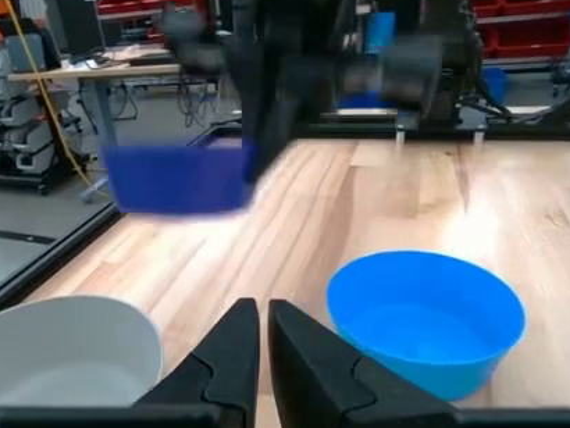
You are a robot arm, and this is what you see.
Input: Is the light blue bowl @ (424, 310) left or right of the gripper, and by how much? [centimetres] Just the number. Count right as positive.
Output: +14.6
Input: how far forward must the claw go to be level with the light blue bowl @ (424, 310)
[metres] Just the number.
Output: 0.216
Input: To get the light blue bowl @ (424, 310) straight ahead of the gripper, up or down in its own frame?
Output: down
